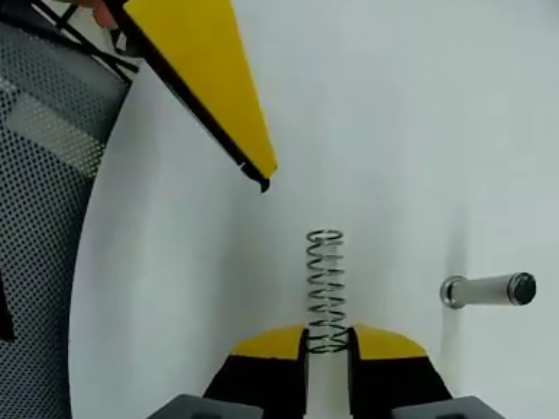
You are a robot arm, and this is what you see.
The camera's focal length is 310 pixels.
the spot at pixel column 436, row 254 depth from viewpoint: 5.4 inches
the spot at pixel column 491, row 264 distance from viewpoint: 5.2 inches
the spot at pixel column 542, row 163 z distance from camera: 5.6 inches
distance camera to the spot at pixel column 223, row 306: 5.6 inches
